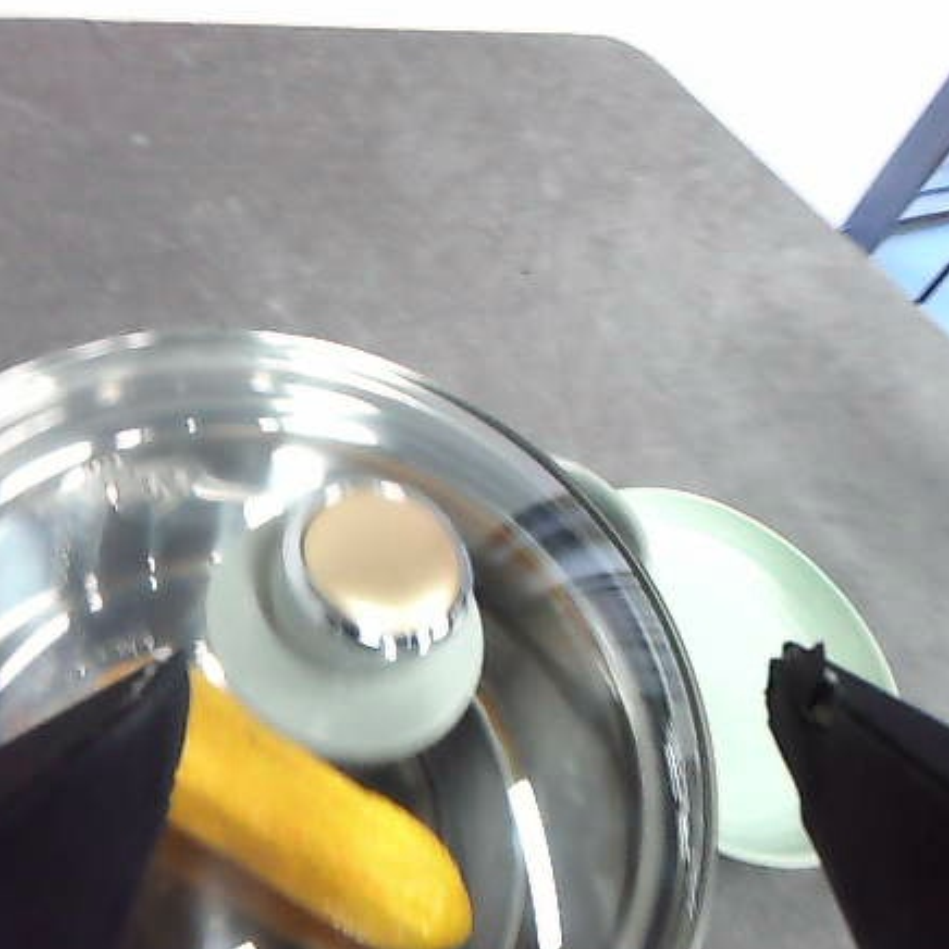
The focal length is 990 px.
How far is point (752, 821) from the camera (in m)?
0.442
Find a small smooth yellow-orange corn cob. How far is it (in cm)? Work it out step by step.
Pixel: (316, 826)
Opposite edges: (273, 889), (348, 777)
Size in the image = sqrt((348 - 273)**2 + (889 - 777)**2) = 135 px
Actual size ~ 3.6 cm
Depth = focal length * actual size / size in the image = 990 * 3.6 / 135 = 26.4 cm
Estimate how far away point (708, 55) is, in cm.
106.8
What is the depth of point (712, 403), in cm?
65.5
